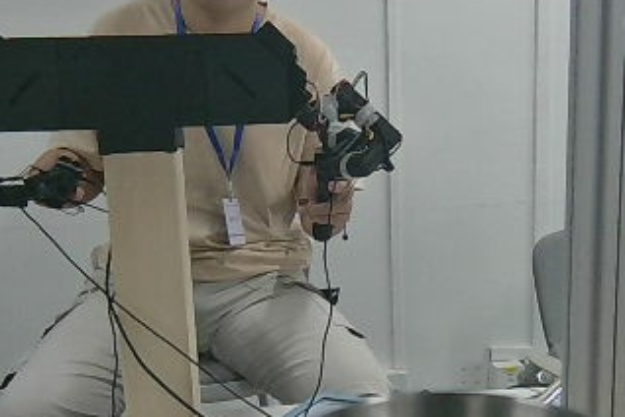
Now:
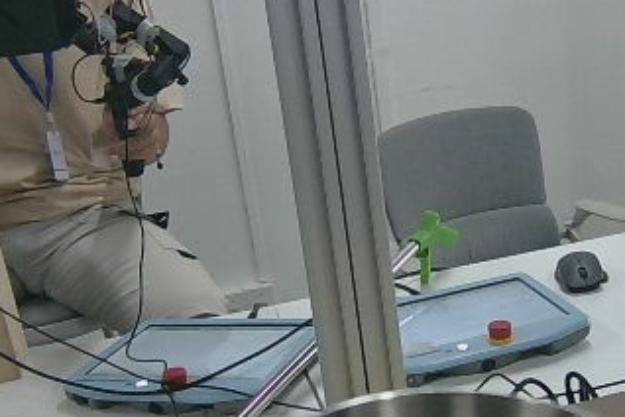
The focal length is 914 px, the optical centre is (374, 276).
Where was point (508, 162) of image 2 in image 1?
out of view
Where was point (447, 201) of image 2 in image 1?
hidden
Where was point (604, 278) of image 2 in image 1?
out of view
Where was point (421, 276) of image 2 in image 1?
hidden
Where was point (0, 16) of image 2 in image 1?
[238, 87]
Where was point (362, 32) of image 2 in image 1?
out of view
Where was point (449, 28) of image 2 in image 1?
hidden
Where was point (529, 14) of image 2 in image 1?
out of view
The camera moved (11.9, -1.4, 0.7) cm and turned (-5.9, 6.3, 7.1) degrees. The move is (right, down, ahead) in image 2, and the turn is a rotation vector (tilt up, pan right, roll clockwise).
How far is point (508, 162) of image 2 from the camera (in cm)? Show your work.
Same point in image 1: out of view, so can't triangulate
Depth ≈ 220.7 cm
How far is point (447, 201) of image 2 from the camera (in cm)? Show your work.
Same point in image 1: hidden, so can't triangulate
Depth ≈ 216.1 cm
